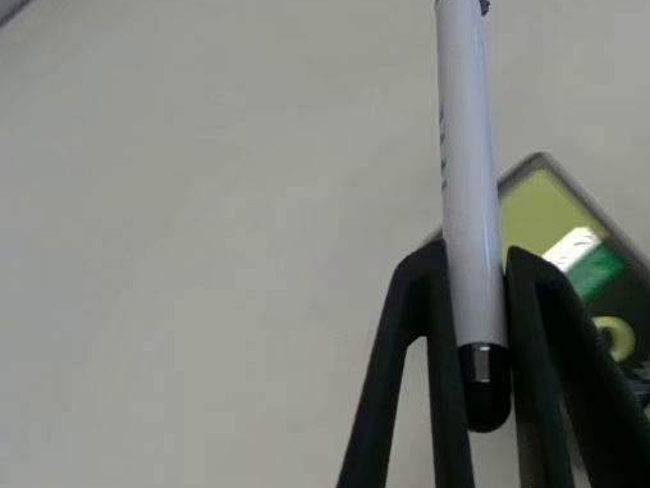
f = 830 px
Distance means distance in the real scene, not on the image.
Next, the distance between point column 568, row 341 and point column 45, row 219. Tell me briefly.

approx 264 mm

Quick one: depth of point column 557, row 155? Tell me briefly.

Estimated at 331 mm.

If you measured straight from point column 576, row 55 to point column 159, row 425 with a ruler, what would you get? Answer in a sentence.

It's about 224 mm.

What's the camera's distance to point column 568, row 341? Answer in a sentence.

I'd say 106 mm.

i need the depth for point column 4, row 402
Tell me briefly.

312 mm from the camera.

Give me the range from the camera to point column 45, row 219. Tell me briefly.

331 mm.

Give the depth of point column 159, row 425 relative to the camera. Tell me briefly.

307 mm, roughly.

distance from camera to point column 175, row 318? Tell me briefly.

Somewhere near 318 mm.

